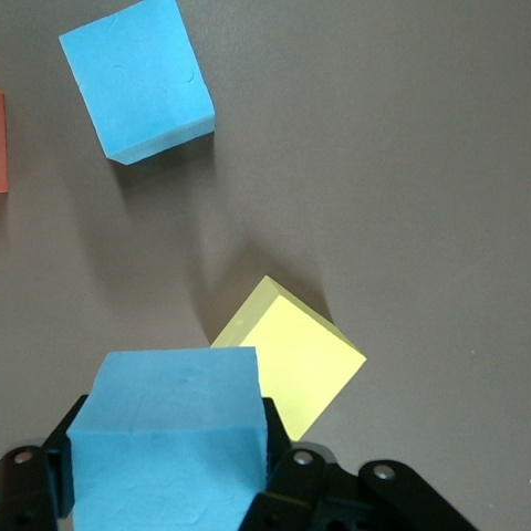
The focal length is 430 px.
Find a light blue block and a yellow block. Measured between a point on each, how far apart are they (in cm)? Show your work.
Light blue block: at (131, 60), depth: about 20.7 cm
Yellow block: at (308, 360), depth: about 23.2 cm
Offset in the image plane: about 17.6 cm
Depth offset = 23.2 - 20.7 = 2.5 cm
Total distance = sqrt(offset in the image plane^2 + depth offset^2) = sqrt(17.6^2 + 2.5^2) = 17.8 cm
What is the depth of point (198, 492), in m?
0.122
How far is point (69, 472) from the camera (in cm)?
12.5
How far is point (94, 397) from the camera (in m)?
0.139
